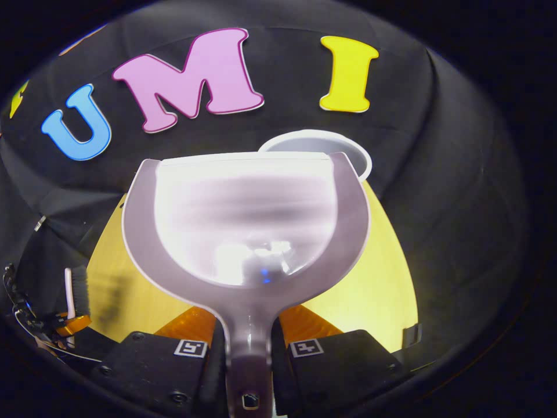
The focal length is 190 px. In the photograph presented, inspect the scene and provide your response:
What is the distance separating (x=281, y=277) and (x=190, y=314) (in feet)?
0.26

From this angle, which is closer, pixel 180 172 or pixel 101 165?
pixel 180 172

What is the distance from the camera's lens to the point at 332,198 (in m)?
0.17

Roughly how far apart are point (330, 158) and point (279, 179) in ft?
0.20

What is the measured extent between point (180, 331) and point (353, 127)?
0.60 metres

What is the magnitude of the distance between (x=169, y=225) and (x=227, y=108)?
39.2 centimetres

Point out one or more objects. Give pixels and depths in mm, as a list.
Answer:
- dustpan (246, 226): 154 mm

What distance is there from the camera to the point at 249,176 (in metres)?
0.16

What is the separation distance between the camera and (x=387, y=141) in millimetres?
503

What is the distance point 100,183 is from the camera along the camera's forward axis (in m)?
0.51

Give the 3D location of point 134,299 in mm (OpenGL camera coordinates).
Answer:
(-356, -266, -312)

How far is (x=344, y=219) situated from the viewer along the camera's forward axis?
15.4cm

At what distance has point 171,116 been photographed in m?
0.37

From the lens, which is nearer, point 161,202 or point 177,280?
point 177,280

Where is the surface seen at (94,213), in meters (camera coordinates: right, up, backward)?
(-0.919, -0.021, -0.589)

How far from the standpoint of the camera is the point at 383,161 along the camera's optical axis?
581mm

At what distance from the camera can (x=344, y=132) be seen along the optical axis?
488 mm

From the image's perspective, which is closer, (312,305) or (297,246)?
(297,246)
